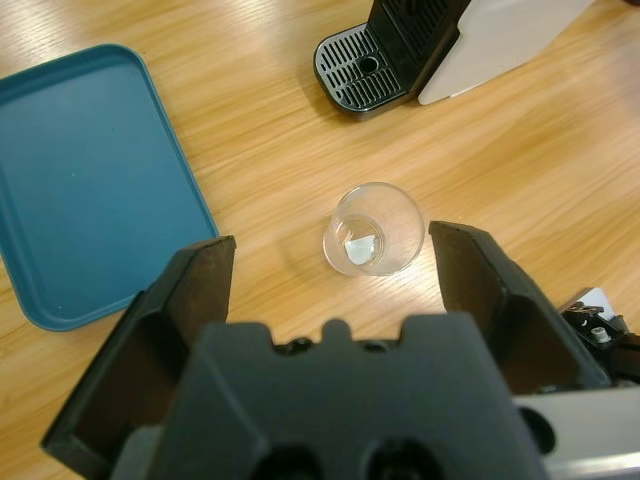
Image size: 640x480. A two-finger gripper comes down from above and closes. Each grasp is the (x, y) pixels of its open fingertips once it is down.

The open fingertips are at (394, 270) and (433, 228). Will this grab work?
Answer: No

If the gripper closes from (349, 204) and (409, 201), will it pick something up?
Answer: No

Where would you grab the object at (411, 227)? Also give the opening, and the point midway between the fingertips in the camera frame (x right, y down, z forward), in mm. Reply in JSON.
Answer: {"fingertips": [[357, 223], [401, 183]], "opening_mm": 62, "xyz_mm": [52, -55, 290]}

